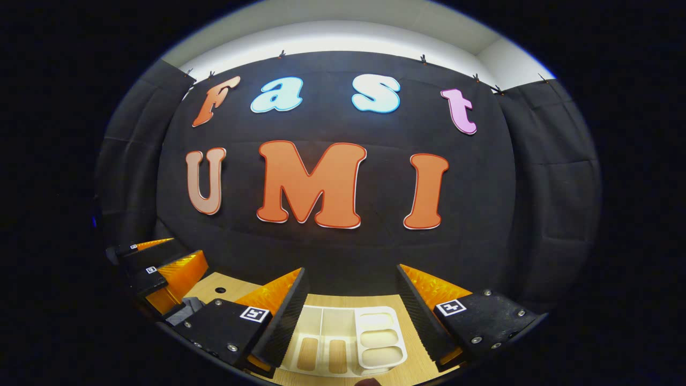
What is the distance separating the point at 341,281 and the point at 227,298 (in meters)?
0.498

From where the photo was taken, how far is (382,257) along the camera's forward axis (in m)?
0.569

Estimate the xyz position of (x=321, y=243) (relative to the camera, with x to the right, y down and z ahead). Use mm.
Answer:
(-77, 174, 552)

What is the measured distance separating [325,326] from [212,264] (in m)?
0.664

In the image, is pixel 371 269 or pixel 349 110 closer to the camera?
pixel 349 110

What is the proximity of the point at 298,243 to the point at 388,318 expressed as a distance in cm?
39.5

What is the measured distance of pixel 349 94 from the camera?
494mm

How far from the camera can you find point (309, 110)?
0.495 m

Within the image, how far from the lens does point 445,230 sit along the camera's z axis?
0.556 metres

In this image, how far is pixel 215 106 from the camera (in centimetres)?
48.6

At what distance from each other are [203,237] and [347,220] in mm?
670

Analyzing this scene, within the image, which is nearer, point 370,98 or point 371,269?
point 370,98

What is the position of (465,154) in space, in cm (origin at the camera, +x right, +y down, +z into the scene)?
(47.2, -18.9, 52.5)

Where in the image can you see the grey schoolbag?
[182,311]

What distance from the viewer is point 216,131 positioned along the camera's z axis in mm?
494

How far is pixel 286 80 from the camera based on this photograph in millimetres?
488

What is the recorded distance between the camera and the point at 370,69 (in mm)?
490
